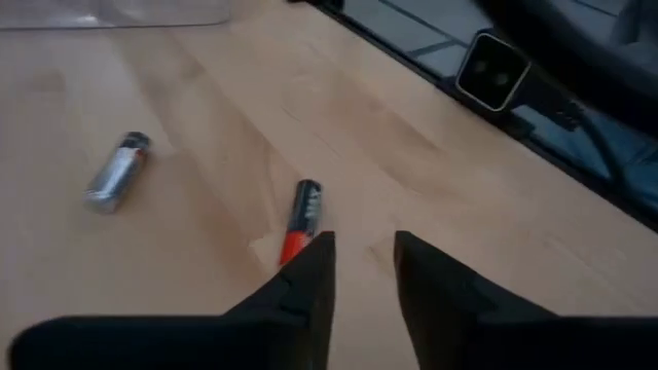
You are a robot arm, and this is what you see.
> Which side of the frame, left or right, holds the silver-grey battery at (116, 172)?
left
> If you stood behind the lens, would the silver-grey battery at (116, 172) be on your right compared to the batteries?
no
